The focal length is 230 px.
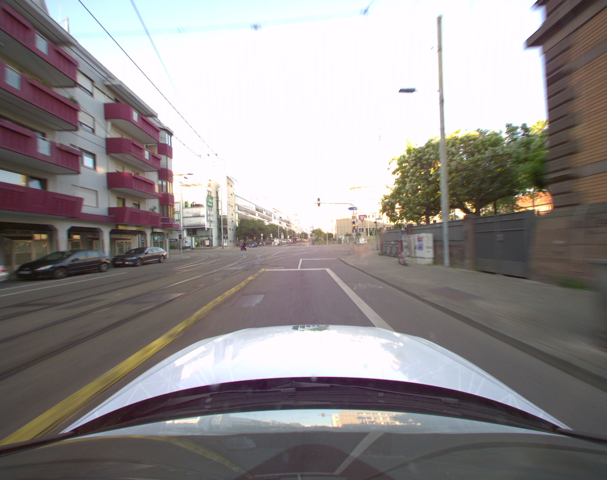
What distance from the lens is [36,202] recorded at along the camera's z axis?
12.1 meters

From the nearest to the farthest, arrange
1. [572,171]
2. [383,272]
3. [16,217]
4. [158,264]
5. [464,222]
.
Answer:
[572,171] → [464,222] → [383,272] → [16,217] → [158,264]

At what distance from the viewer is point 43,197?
12.4 m

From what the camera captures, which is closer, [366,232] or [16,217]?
[16,217]

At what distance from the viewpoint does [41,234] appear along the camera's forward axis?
17.1m

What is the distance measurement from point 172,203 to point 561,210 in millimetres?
30153

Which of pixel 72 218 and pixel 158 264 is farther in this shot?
pixel 158 264

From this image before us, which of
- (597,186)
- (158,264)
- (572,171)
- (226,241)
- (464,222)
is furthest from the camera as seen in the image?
(226,241)

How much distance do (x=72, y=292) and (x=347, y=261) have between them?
1302cm

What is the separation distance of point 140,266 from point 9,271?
8.64 meters

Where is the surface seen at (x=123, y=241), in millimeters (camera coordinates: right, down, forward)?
(-19777, 323, 24317)

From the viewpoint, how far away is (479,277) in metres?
6.79

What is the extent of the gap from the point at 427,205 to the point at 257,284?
60.5ft

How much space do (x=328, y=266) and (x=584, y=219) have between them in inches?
387

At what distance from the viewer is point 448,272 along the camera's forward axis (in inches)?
315

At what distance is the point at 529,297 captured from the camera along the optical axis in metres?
4.63

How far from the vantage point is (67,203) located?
13617 millimetres

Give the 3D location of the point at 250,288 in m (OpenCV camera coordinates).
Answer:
(-1.88, 1.62, 7.45)

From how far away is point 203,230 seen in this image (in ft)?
255

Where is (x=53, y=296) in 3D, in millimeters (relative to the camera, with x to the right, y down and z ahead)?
(-8467, 1908, 7557)

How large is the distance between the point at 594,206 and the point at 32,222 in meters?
23.3

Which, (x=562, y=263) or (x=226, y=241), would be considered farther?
(x=226, y=241)

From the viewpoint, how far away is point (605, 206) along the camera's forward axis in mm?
4555
